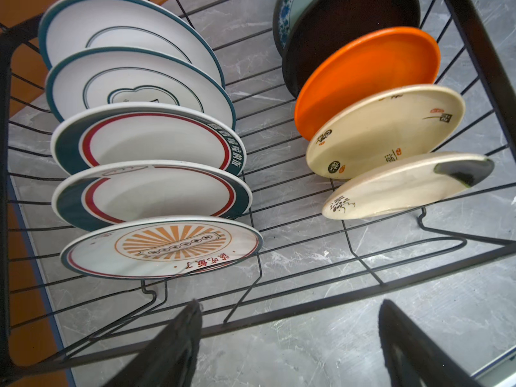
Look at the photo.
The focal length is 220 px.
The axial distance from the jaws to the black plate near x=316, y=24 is 0.19 m.
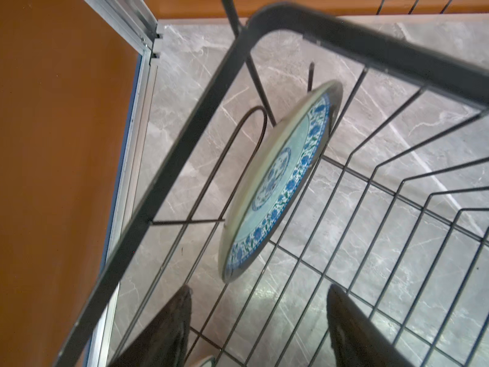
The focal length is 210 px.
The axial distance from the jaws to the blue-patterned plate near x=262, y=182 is 0.02 m.
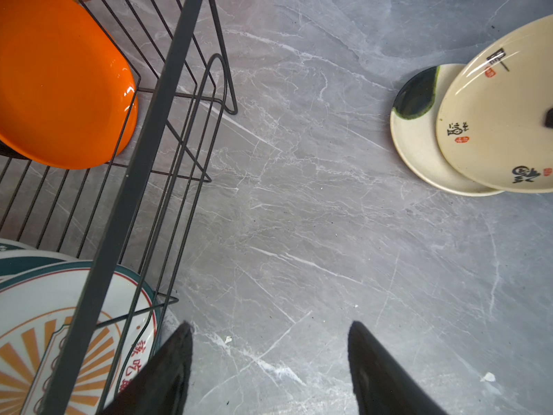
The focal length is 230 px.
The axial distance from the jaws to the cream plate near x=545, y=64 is 0.19 m.
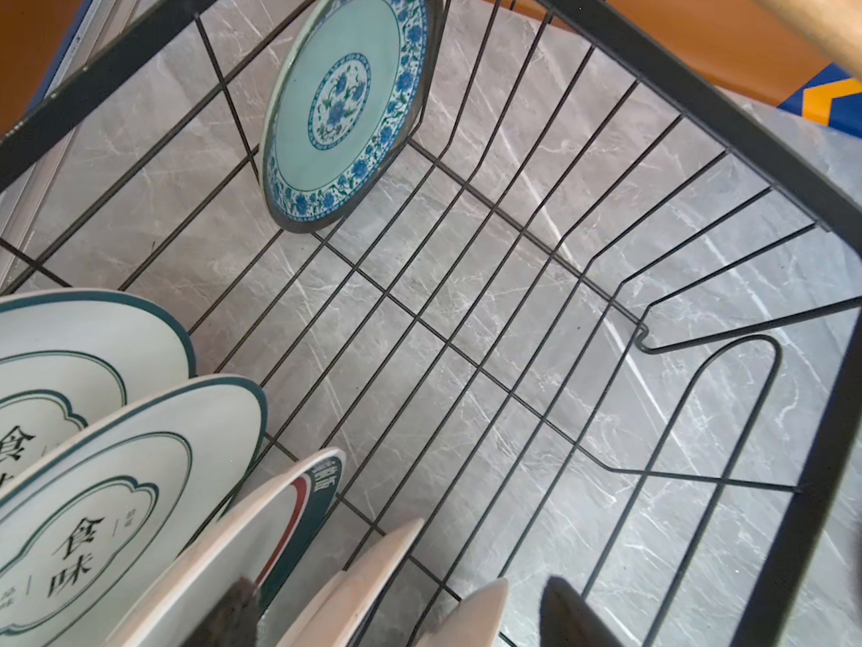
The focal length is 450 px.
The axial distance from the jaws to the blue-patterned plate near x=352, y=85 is 0.23 m.
